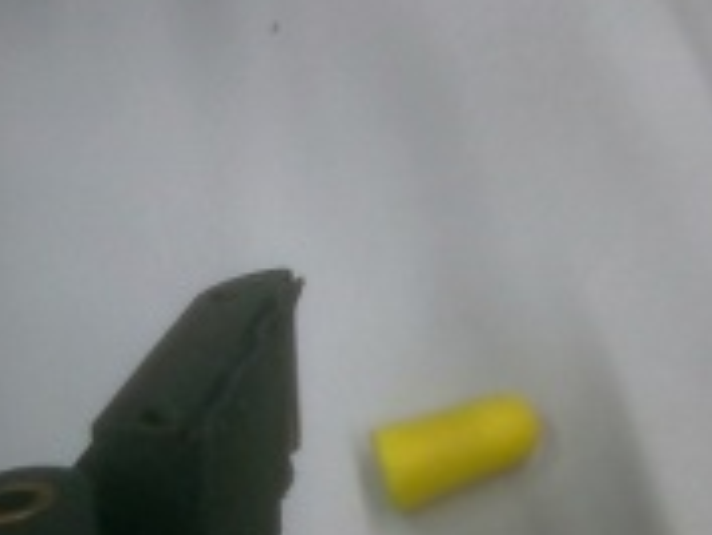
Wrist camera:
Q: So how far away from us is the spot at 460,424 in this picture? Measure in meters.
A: 0.131 m
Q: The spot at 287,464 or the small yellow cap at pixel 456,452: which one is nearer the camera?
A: the spot at 287,464
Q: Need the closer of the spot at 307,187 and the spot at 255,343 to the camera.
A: the spot at 255,343
